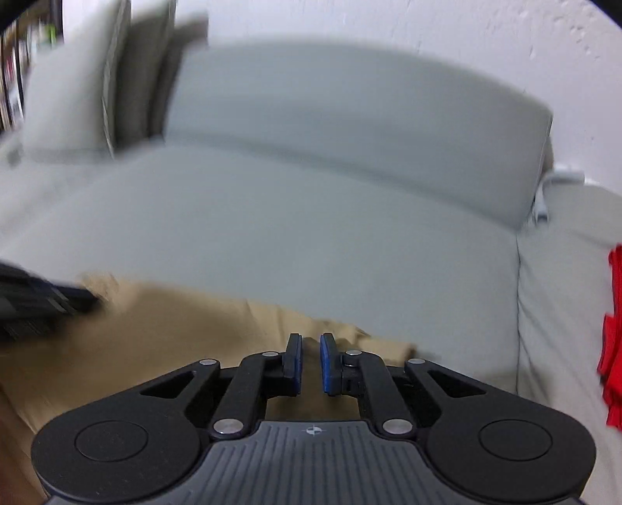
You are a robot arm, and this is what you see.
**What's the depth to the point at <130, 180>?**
15.9 in.

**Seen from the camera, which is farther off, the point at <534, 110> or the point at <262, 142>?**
The point at <262, 142>.

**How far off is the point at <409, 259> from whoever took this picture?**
12.0 in.

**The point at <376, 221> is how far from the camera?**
14.0 in.

